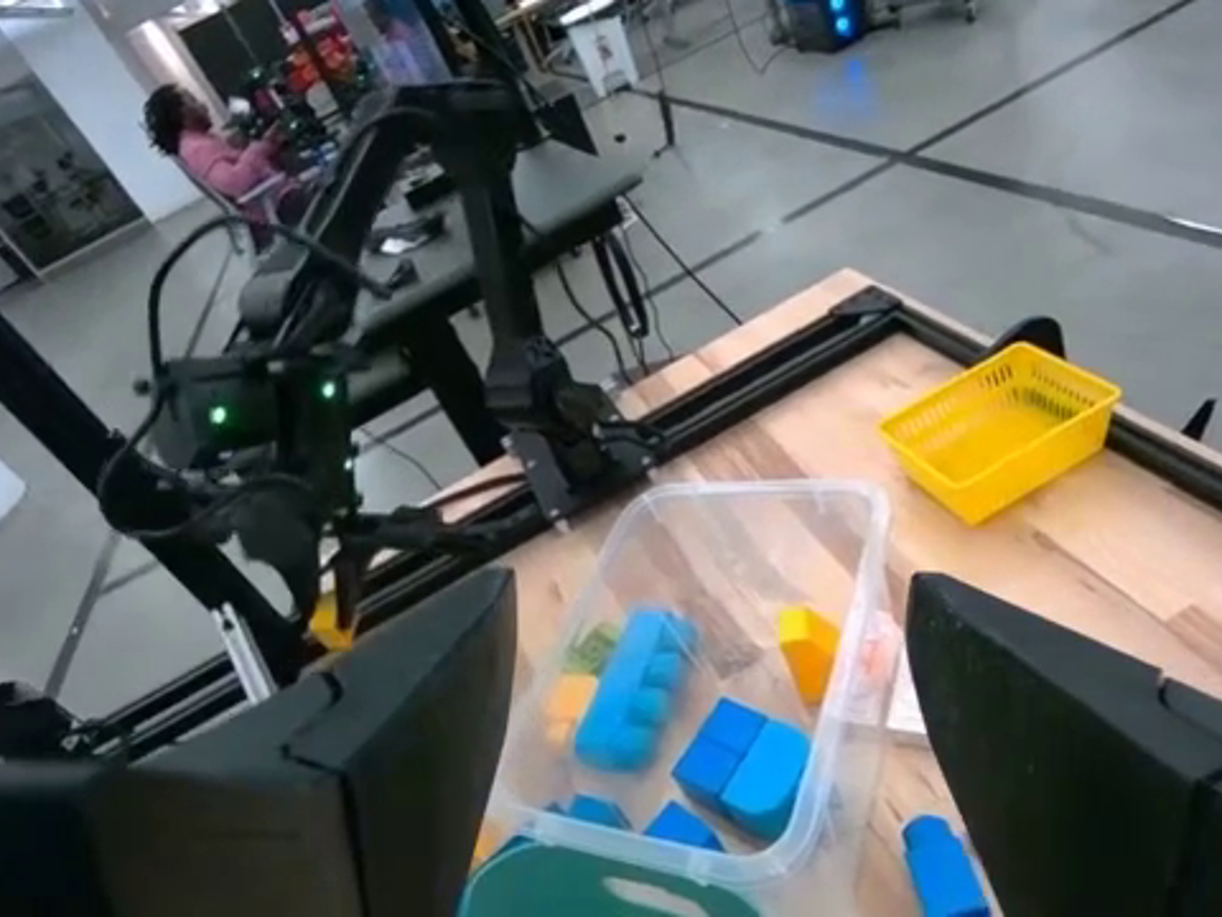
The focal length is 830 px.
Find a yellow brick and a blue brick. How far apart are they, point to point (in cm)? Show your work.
Yellow brick: at (808, 638), depth ≈ 55.3 cm
Blue brick: at (757, 798), depth ≈ 50.6 cm
Offset in the image plane ≈ 9.7 cm
Depth offset = 55.3 - 50.6 = 4.7 cm
Distance = √(offset in the image plane² + depth offset²) = √(9.7² + 4.7²) = 10.8 cm
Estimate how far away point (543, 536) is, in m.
0.863
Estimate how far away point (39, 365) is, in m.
0.657
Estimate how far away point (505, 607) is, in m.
0.097
